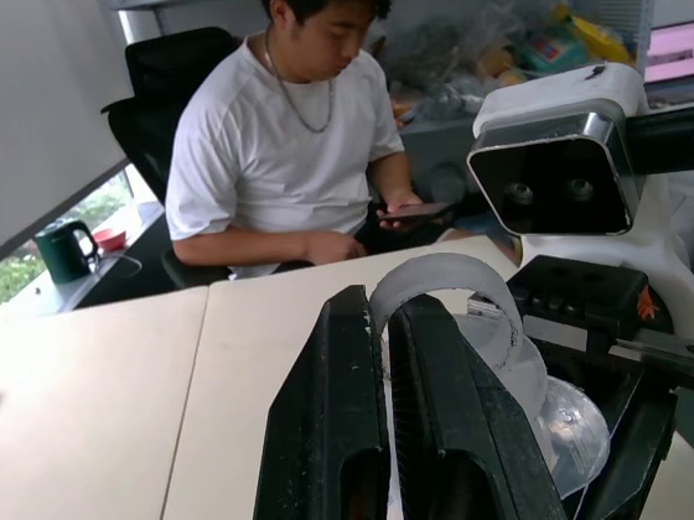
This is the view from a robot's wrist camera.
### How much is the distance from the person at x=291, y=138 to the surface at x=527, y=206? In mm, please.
About 834 mm

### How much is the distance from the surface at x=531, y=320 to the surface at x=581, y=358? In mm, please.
About 17 mm

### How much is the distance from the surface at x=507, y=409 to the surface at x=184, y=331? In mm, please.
About 542 mm

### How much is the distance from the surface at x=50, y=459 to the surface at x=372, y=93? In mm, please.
About 901 mm

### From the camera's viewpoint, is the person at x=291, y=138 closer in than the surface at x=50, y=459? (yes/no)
No

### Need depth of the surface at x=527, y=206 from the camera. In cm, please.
About 15.3 cm

